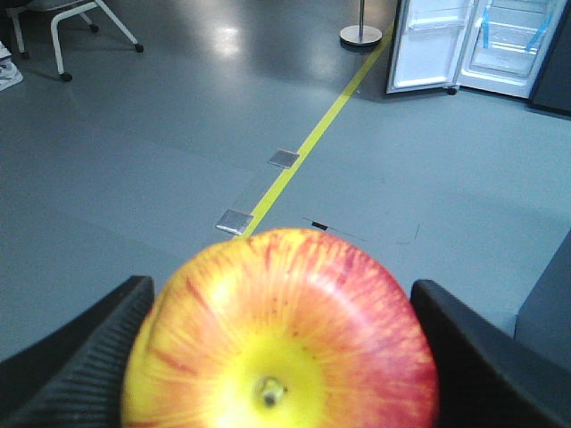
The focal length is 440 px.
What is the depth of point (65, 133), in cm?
223.6
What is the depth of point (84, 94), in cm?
249.8
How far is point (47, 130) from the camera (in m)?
2.260
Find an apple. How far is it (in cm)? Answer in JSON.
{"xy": [282, 329], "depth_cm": 9.1}
